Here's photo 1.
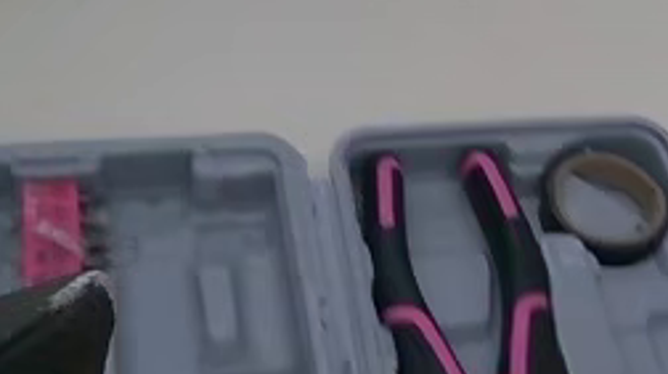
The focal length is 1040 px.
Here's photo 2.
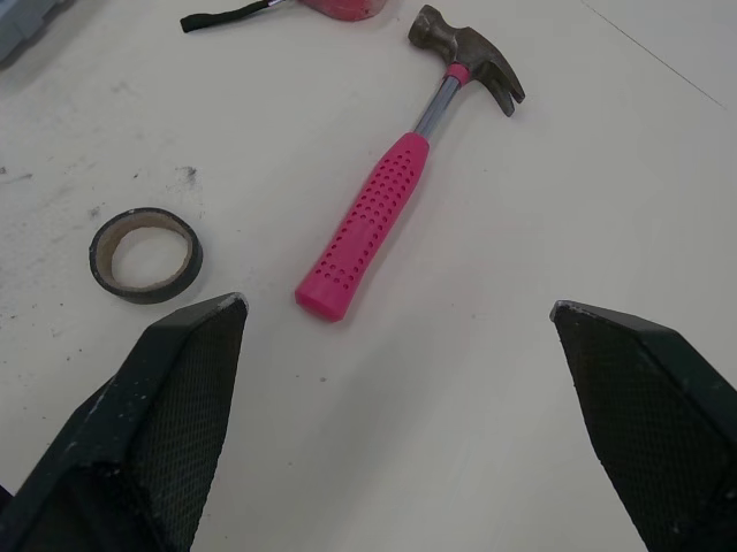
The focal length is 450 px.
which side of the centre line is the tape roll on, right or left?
left
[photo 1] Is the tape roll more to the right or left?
right
